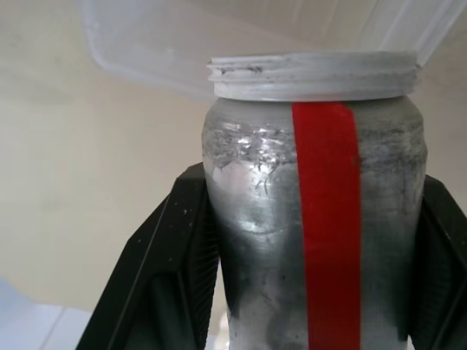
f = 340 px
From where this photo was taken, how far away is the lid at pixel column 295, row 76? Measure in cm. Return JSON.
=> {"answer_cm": 5.9}
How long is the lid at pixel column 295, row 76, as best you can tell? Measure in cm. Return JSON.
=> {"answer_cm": 4.0}
